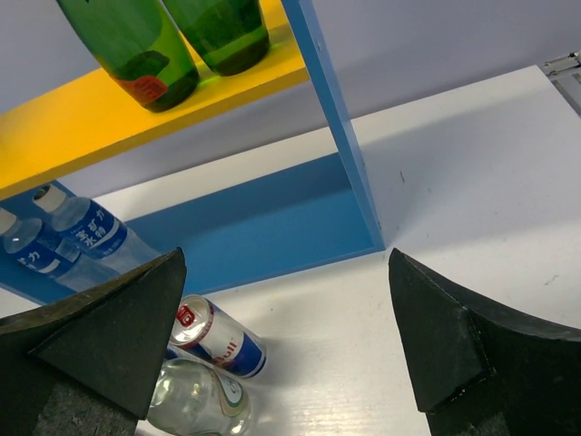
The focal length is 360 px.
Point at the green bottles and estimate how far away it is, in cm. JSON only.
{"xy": [146, 46], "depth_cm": 26.8}
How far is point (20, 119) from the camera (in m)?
0.455
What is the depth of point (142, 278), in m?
0.111
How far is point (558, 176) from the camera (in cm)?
44.0
